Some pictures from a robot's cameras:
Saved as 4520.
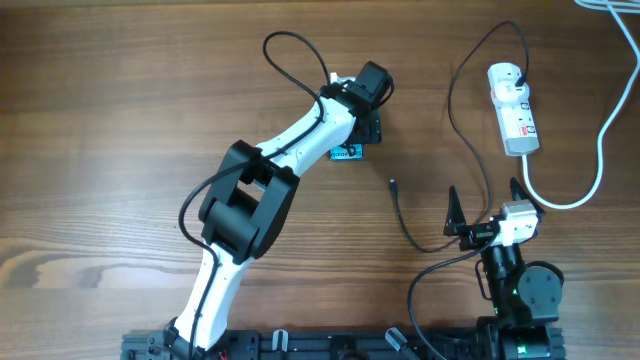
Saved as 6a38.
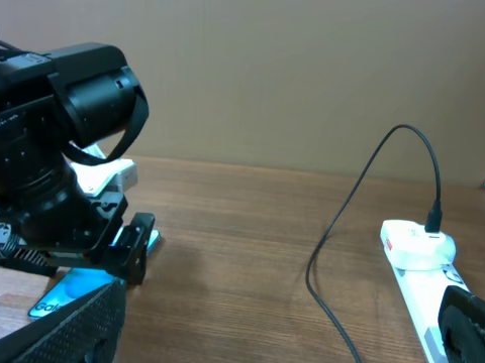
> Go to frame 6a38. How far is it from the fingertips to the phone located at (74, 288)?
0.325 meters
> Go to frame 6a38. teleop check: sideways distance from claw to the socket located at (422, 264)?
right: 0.146 meters
